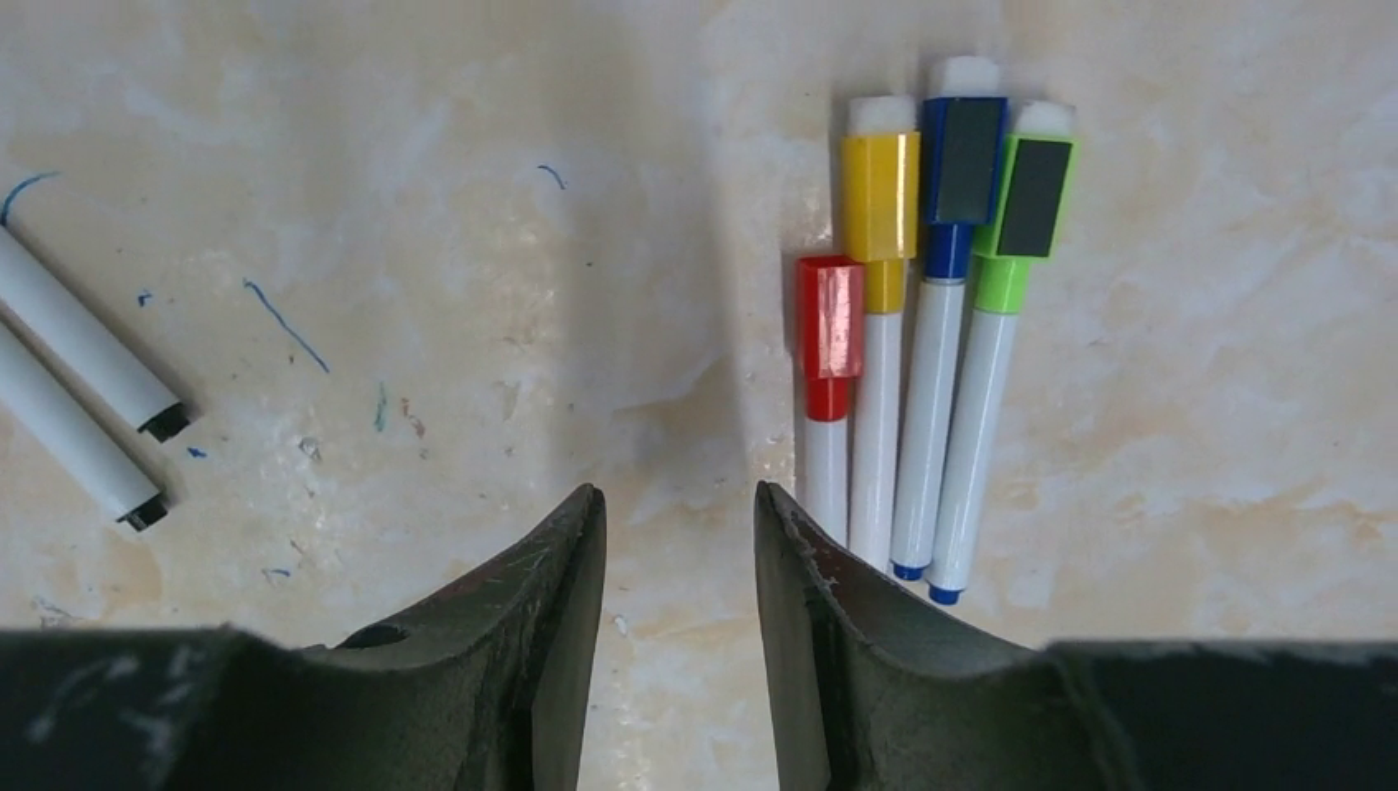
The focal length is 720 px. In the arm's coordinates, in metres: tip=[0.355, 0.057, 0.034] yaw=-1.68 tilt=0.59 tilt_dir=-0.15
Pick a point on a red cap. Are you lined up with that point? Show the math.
Red cap: pixel (828, 272)
Spot straight below the gripper: (679, 467)
Offset right in the image ≈ 0.029 m
Offset up in the image ≈ 0.045 m
Image right, in the arm's axes = (cos(yaw), sin(yaw)) = (cos(-1.68), sin(-1.68)) = (-0.109, -0.994)
Image up, in the arm's axes = (-sin(yaw), cos(yaw)) = (0.994, -0.109)
Move = offset right × image right + offset up × image up = 0.029 × (-0.109, -0.994) + 0.045 × (0.994, -0.109) = (0.042, -0.034) m
New position = tip + move = (0.355, 0.057) + (0.042, -0.034) = (0.397, 0.023) m
Length of the move = √(0.042² + (-0.034)²) = 0.054 m
Lined up (within 0.02 m)? 0.054 ≥ 0.02, so no
